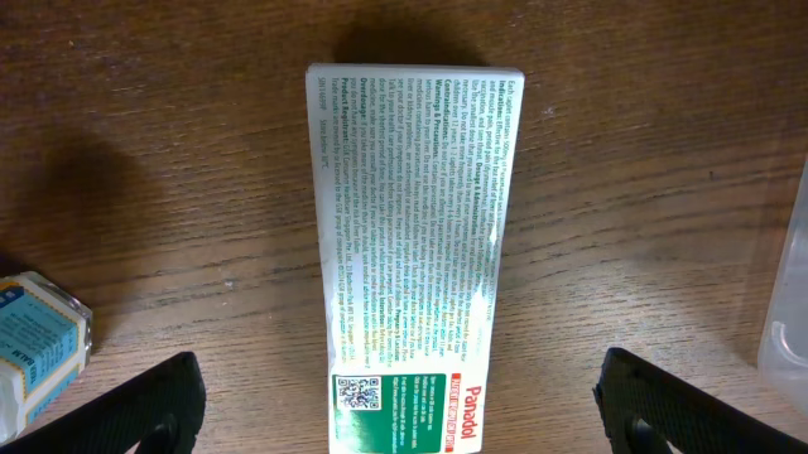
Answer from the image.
Q: I need the distance between the fingertips and the white-and-green box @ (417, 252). [inches]
A: About 1.2 inches.
